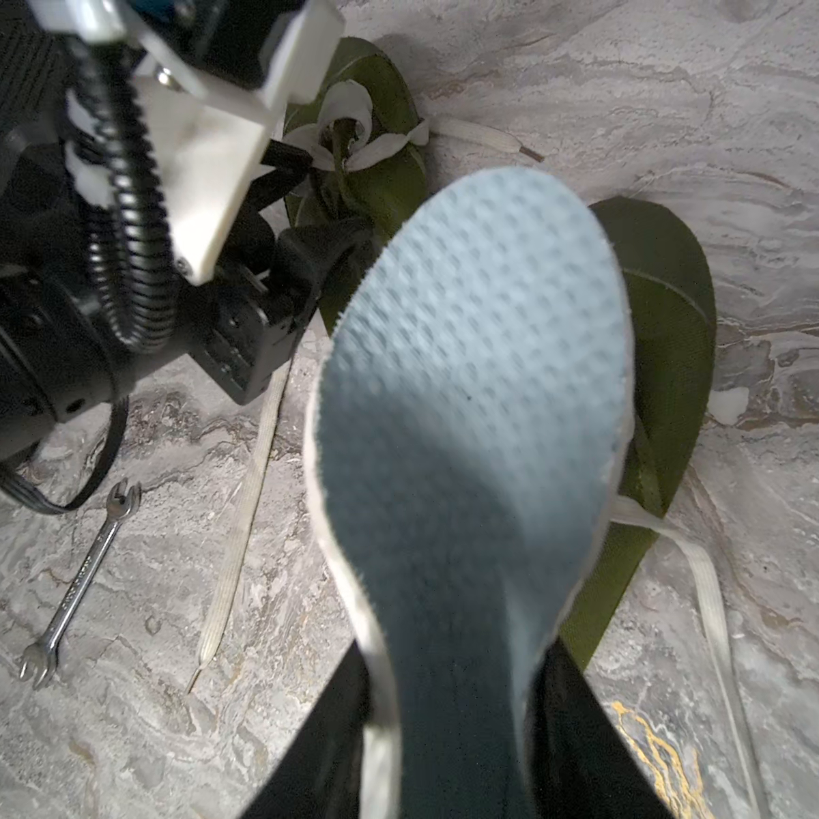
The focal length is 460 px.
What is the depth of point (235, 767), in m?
0.267
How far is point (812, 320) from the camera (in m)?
0.221
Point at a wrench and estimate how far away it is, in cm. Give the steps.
Pixel: (122, 504)
Edge pixels: (29, 681), (124, 492)
Apparent span = sqrt((124 - 29)^2 + (681 - 492)^2) = 212 px
Actual span: about 14.5 cm
Distance = focal length * actual span / apparent span = 460 * 14.5 / 212 = 31.5 cm
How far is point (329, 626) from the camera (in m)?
0.267
